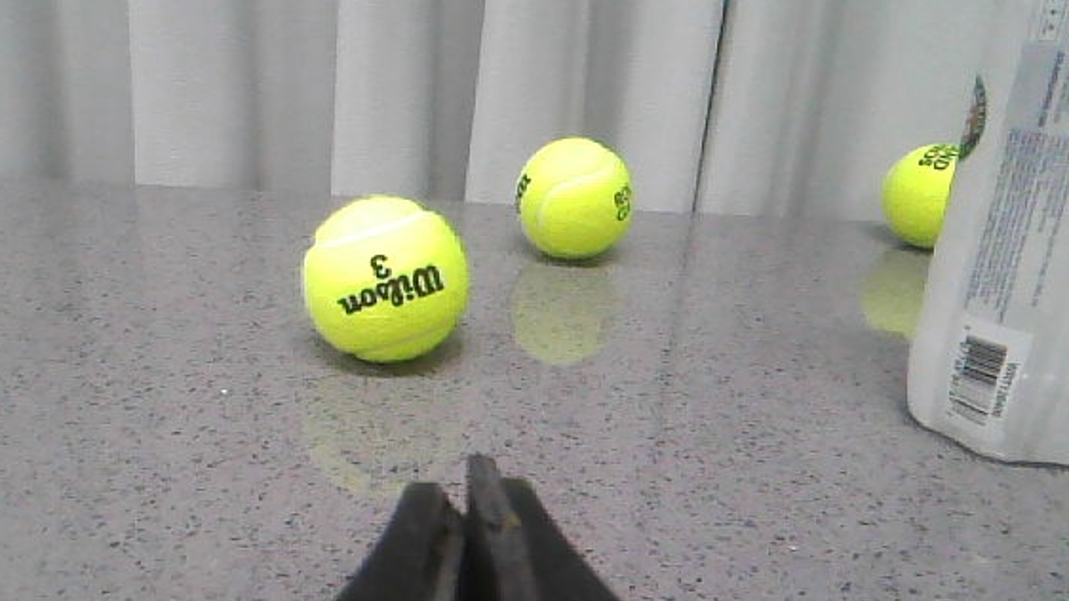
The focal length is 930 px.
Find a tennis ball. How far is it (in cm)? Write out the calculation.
Pixel: (387, 269)
Opposite edges: (385, 196), (385, 362)
Size in the image = 362 - 196 = 166 px
True size ≈ 6.7 cm
Depth = focal length × true size / size in the image = 930 × 6.7 / 166 = 37.5 cm
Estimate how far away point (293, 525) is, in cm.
28.1
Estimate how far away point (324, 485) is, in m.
0.302
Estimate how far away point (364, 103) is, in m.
0.621
